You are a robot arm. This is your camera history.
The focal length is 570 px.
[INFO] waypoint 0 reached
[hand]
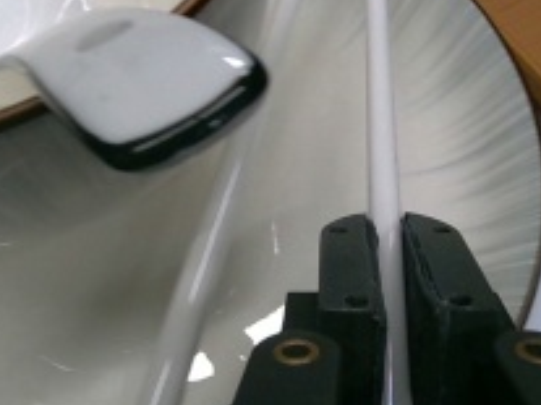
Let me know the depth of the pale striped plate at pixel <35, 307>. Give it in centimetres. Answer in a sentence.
From where the picture was taken, the pale striped plate at pixel <35, 307> is about 13.1 centimeters away.
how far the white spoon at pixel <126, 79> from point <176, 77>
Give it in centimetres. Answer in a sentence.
The white spoon at pixel <126, 79> and point <176, 77> sit about 0.5 centimeters from each other.
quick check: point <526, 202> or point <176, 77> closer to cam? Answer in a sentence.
Of point <526, 202> and point <176, 77>, the one in front from the camera's view is point <176, 77>.
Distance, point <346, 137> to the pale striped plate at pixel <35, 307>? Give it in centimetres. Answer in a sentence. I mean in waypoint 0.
The straight-line distance between point <346, 137> and the pale striped plate at pixel <35, 307> is 8.4 centimeters.
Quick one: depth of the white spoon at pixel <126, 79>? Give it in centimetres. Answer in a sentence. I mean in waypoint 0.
Measured from the camera, the white spoon at pixel <126, 79> is 5.4 centimeters away.
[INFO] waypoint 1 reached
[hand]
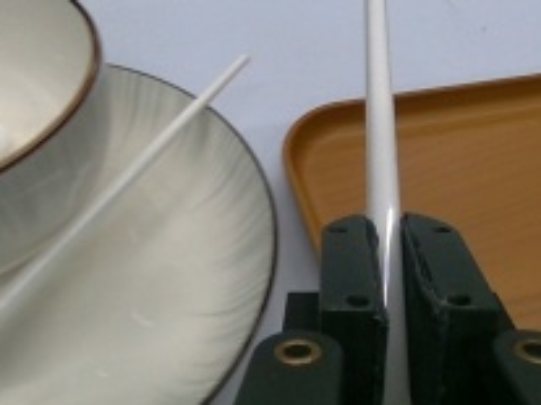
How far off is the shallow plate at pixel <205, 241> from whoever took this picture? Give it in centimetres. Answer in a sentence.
The distance between the lens and the shallow plate at pixel <205, 241> is 20.4 centimeters.
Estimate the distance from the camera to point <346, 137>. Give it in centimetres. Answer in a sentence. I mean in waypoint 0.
The z-distance from the camera to point <346, 137> is 14.8 centimeters.
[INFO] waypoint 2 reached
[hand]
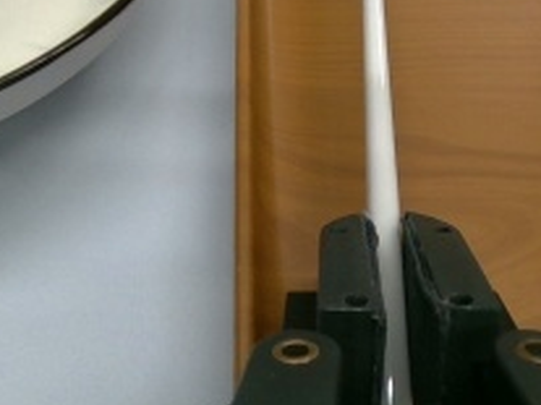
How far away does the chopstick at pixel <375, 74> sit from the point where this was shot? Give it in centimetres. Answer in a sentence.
The chopstick at pixel <375, 74> appears at a camera distance of 13.3 centimeters.
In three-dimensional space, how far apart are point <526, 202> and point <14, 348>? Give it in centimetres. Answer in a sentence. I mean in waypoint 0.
Point <14, 348> lies at a distance from point <526, 202> of about 11.3 centimeters.
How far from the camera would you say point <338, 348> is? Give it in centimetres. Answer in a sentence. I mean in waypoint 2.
The estimated depth of point <338, 348> from the camera is 6.9 centimeters.
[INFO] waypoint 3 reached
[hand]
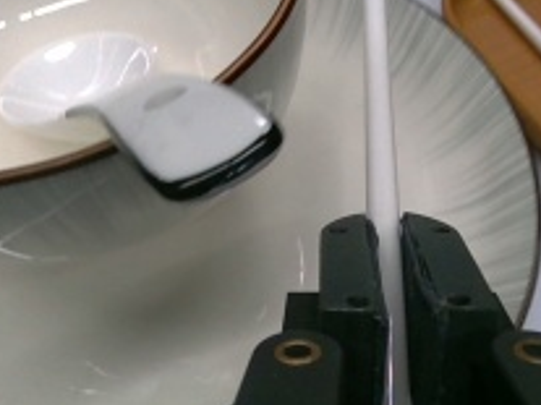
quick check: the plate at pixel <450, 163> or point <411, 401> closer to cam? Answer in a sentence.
In this photo, of the plate at pixel <450, 163> and point <411, 401>, the one closer to the camera is point <411, 401>.
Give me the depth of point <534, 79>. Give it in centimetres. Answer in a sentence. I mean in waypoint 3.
Judging by eye, point <534, 79> is 18.6 centimeters from the camera.
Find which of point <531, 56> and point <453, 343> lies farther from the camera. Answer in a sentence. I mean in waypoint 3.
Measured from the camera, the farther of point <531, 56> and point <453, 343> is point <531, 56>.
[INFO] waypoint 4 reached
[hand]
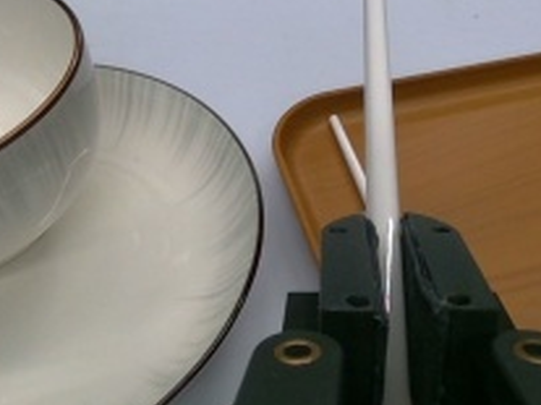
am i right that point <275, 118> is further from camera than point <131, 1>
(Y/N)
N
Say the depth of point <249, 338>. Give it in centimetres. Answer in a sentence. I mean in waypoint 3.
Point <249, 338> lies at roughly 14.2 centimeters from the camera.
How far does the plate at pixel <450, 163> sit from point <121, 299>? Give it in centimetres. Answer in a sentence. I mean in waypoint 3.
The Euclidean distance from point <121, 299> to the plate at pixel <450, 163> measures 9.7 centimeters.
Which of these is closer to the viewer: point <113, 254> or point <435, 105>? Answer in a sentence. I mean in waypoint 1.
Comparing point <113, 254> and point <435, 105>, the smaller distance from the camera belongs to point <113, 254>.
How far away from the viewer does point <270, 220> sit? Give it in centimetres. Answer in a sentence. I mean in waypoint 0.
Along the camera's viewing axis, point <270, 220> is 13.8 centimeters out.
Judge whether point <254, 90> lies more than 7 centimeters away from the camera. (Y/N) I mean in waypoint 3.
Y
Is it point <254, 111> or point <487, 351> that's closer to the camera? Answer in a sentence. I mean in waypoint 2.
Between point <254, 111> and point <487, 351>, the one closer to the camera is point <487, 351>.
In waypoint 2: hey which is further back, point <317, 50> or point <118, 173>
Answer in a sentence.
Ranking point <317, 50> and point <118, 173> by depth, the farther comes out as point <317, 50>.
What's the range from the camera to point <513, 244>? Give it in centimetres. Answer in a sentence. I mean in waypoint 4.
From the lens, point <513, 244> is about 20.5 centimeters away.
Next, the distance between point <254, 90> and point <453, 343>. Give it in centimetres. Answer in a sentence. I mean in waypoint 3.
Point <254, 90> and point <453, 343> sit about 5.7 centimeters from each other.
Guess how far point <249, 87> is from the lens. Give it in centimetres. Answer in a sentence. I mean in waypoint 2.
The distance from the camera to point <249, 87> is 12.8 centimeters.
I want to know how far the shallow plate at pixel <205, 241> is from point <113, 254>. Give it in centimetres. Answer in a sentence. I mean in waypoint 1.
A string stretched from the shallow plate at pixel <205, 241> to point <113, 254> would measure 3.2 centimeters.
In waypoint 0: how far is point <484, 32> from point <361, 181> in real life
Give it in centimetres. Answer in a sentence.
The distance separating point <361, 181> and point <484, 32> is roughly 4.6 centimeters.
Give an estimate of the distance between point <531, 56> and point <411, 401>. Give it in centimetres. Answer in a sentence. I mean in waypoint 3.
Point <531, 56> and point <411, 401> sit about 15.2 centimeters from each other.
